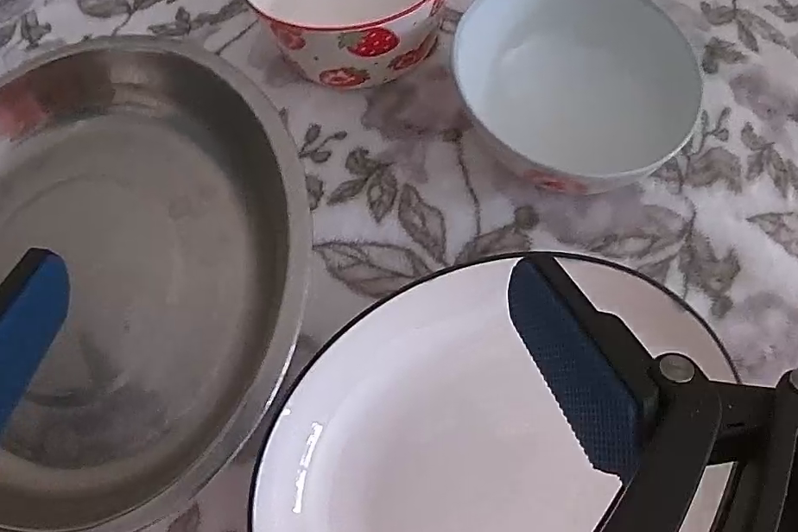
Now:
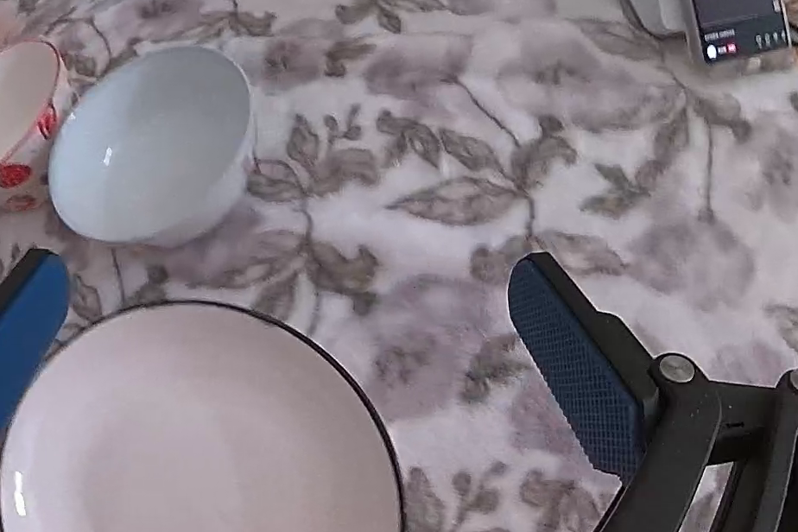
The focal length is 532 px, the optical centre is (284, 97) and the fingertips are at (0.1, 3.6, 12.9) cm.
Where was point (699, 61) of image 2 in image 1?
out of view
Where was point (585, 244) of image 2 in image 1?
out of view
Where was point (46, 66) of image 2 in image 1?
out of view
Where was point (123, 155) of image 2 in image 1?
[515, 68]
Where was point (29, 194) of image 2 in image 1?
[369, 71]
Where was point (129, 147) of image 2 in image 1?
[525, 61]
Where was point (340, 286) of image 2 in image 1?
[705, 283]
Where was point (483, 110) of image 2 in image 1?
out of view
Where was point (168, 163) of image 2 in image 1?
[579, 97]
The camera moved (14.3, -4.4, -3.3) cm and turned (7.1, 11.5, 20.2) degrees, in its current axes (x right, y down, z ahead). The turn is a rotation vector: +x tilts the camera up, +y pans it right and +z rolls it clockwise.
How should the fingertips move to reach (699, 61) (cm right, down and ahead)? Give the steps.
Match in image 1: out of view, so can't triangulate
Estimated depth ≈ 21.9 cm
Right of the camera ≈ 22.1 cm
Down from the camera ≈ -1.9 cm
From the fingertips = (right, down, depth) - fingertips = (22.1, -1.9, 21.9) - (0.1, 3.6, 12.9) = (22.0, -5.5, 9.0) cm
Would closing now pinch that exact spot? no
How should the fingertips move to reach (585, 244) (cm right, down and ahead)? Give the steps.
Match in image 1: out of view, so can't triangulate
Estimated depth ≈ 20.0 cm
Right of the camera ≈ 13.2 cm
Down from the camera ≈ 6.4 cm
From the fingertips = (right, down, depth) - fingertips = (13.2, 6.4, 20.0) - (0.1, 3.6, 12.9) = (13.1, 2.8, 7.1) cm
Would closing now pinch that exact spot? no
